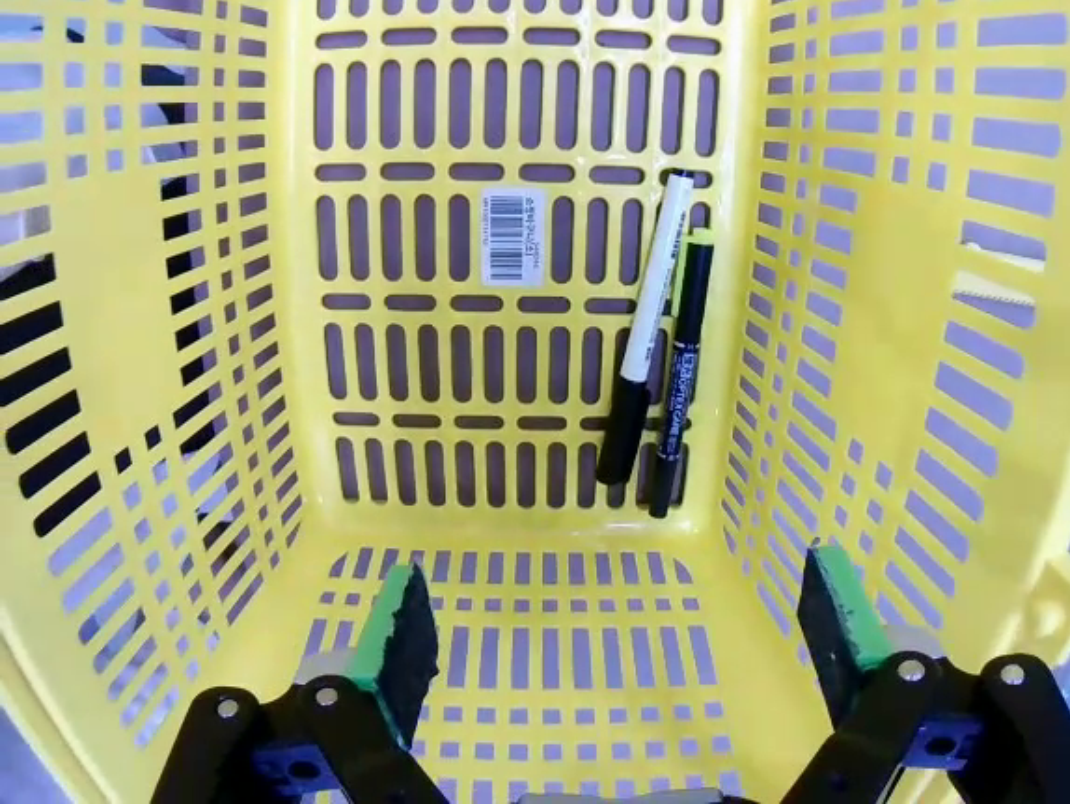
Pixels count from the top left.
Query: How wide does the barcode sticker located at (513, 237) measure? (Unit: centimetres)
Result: about 2.5cm
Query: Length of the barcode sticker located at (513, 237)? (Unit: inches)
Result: about 1.5in
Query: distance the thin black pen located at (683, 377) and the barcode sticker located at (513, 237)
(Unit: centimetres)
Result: about 9.3cm
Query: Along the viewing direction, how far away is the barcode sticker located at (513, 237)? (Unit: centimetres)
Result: about 26.6cm
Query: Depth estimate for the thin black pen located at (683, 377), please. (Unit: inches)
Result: about 11.4in
